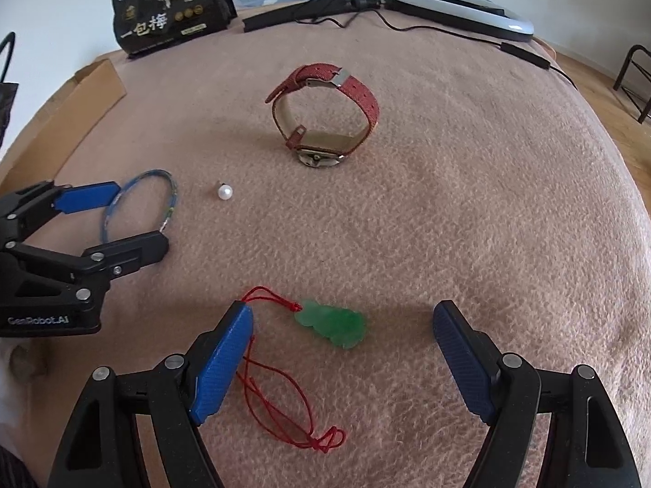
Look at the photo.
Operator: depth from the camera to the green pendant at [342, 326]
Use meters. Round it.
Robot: 0.11m.
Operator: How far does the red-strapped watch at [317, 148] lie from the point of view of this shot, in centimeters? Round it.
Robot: 16cm.
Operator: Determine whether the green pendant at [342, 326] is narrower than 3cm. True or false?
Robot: True.
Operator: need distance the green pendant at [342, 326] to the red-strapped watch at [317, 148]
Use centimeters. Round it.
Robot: 10cm.
